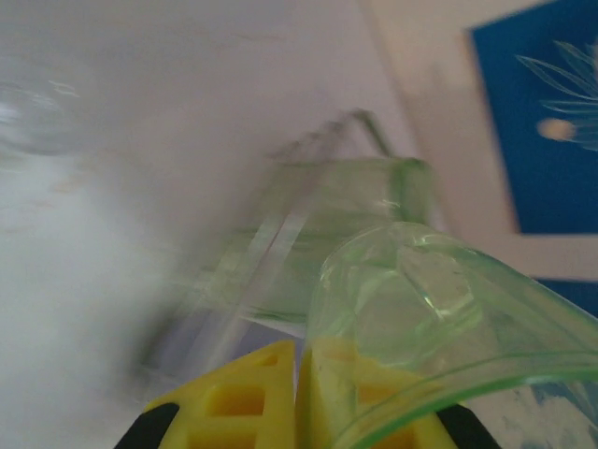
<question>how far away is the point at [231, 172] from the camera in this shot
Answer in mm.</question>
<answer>355 millimeters</answer>
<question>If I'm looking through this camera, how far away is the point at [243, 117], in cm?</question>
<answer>36.7 centimeters</answer>
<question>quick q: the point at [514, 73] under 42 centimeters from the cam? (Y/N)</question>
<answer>N</answer>
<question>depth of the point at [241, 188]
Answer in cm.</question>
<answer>36.5 centimeters</answer>
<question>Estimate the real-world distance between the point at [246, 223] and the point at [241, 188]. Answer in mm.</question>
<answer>35 millimeters</answer>
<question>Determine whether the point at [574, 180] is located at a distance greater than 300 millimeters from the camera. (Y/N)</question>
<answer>Y</answer>
